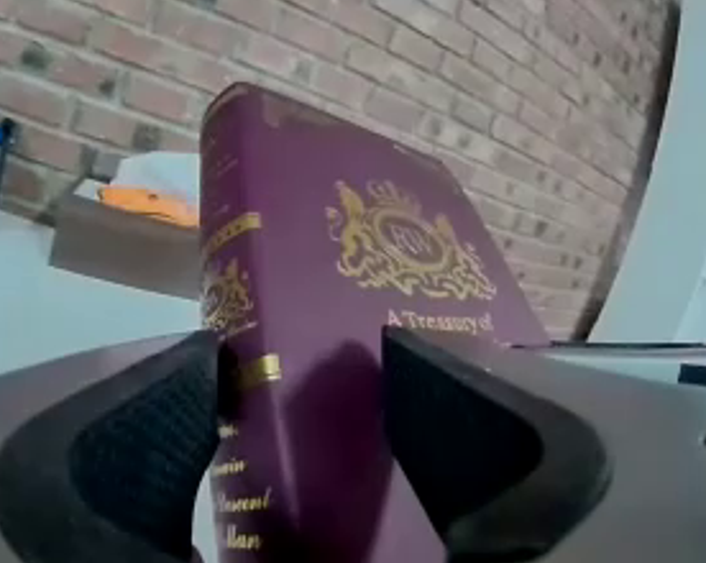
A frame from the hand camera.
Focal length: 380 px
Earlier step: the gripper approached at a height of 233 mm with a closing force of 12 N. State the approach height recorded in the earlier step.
The approach height was 233 mm.

Order the point at [515, 374] and the point at [648, 211] by distance to the camera: which is closest? Reply in plain English.
The point at [515, 374] is closer.

distance from camera to the book seen at [333, 321]? Use cm. Reply in plain English.
12.2 cm or so.

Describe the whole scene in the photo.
A purple book with gold lettering and a gold crest stands upright between two dark gripper fingers. Behind it is a brick wall, and to the left is a brownish box-like object with something orange and something white in it. Pale surfaces are visible at the sides.

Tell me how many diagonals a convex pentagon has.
A convex pentagon has five diagonals.

does the camera sit more than 22 cm from the point at [461, 354]
Reply YES or NO.
NO.

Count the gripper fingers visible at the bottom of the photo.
There are two gripper fingers visible.

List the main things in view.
Purple book, gripper fingers, brick wall, box-like container, orange item

